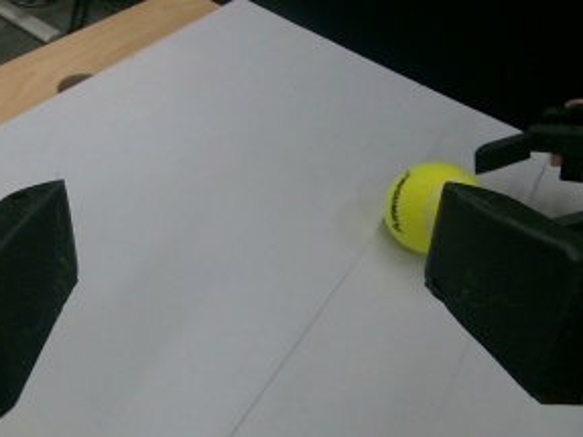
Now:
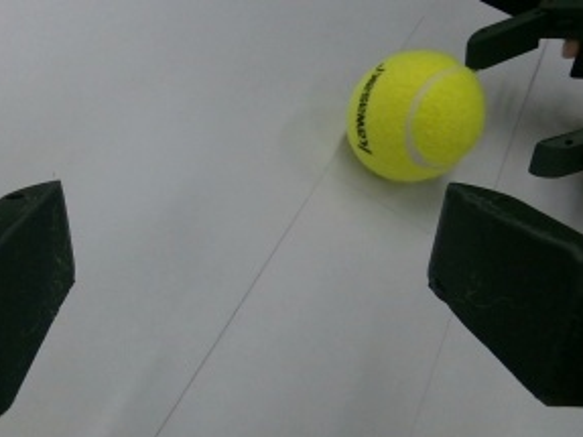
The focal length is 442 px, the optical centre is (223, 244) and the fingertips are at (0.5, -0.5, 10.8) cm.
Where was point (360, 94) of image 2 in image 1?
[393, 191]
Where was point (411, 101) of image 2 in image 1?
[429, 197]
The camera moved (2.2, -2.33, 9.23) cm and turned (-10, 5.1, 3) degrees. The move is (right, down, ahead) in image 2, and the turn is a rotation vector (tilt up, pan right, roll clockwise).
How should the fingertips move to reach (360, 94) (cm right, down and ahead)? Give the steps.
Same point in image 1: (393, 191)
Lens distortion: small
Corrected for the turn = (393, 191) rotated by (10, -5.1, -3) degrees = (350, 105)
Shift in y = 105 - 94 = 11 px
Pixels from centre = 105 - 244 = -139 px
Depth = (focal length * move down - pixels from centre * move ahead) / shift = (442 * (-2.33) - (-139) * 9.23) / 11 = (-1029.86 - (-1282.97)) / 11 = 253.11 / 11 = 23.0 cm
Right of the camera = (x - centre x) * depth / focal length = (360 - 223) * 23.0 / 442 = 7.1 cm
Down from the camera = (y - centre y) * depth / focal length = (94 - 244) * 23.0 / 442 = -7.8 cm
Offset = (right, down, depth) - fingertips = (7.1, -7.8, 23.0) - (0.5, -0.5, 10.8) = (6.6, -7.3, 12.2) cm
If I closed now, would that point be between the fingertips? no
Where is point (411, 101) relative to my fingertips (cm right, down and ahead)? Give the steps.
Same point in image 1: (429, 197)
Lens distortion: small
Corrected for the turn = (429, 197) rotated by (10, -5.1, -3) degrees = (385, 110)
Shift in x = 385 - 411 = -26 px
Pixels from centre = 385 - 223 = 162 px
Depth = (focal length * move right - pixels from centre * move ahead) / shift = (442 * 2.2 - 162 * 9.23) / (-26) = (972.4 - 1495.26) / (-26) = -522.86 / (-26) = 20.1 cm
Right of the camera = (x - centre x) * depth / focal length = (411 - 223) * 20.1 / 442 = 8.5 cm
Down from the camera = (y - centre y) * depth / focal length = (101 - 244) * 20.1 / 442 = -6.5 cm
Offset = (right, down, depth) - fingertips = (8.5, -6.5, 20.1) - (0.5, -0.5, 10.8) = (8.0, -6.0, 9.3) cm
If I closed now, would that point be between the fingertips? no
